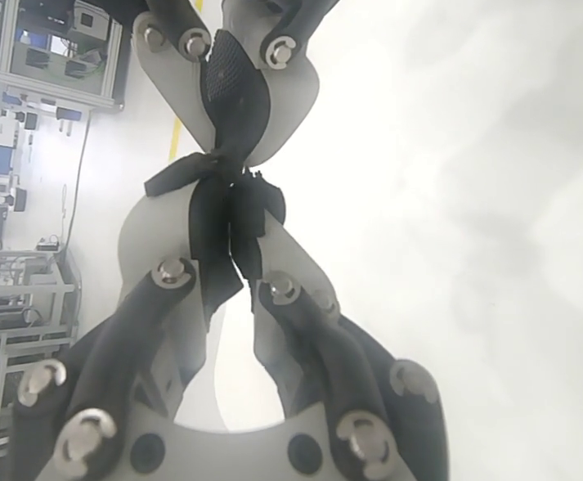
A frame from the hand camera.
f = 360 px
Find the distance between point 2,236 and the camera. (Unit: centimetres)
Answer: The distance between the lens and point 2,236 is 597.3 cm.
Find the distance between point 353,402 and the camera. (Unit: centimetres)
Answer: The distance between the lens and point 353,402 is 7.1 cm.
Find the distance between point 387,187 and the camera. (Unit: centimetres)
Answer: The distance between the lens and point 387,187 is 29.5 cm.
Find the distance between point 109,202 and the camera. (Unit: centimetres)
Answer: The distance between the lens and point 109,202 is 288.1 cm.
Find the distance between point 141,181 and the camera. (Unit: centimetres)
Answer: The distance between the lens and point 141,181 is 235.2 cm.
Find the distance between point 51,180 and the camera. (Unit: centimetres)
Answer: The distance between the lens and point 51,180 is 489.1 cm.
